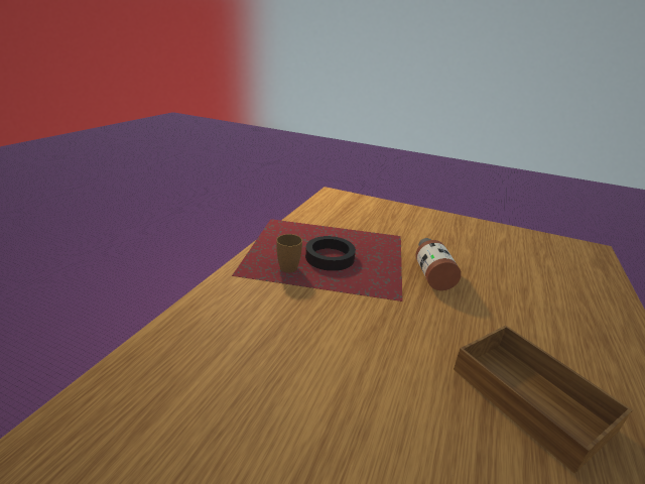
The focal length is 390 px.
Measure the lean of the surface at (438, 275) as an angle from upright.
~0 degrees.
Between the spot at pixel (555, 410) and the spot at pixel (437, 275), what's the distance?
~27.7 cm.
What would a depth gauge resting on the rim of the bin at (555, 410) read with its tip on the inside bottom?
~3.7 cm.
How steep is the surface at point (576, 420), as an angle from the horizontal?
~0 degrees.
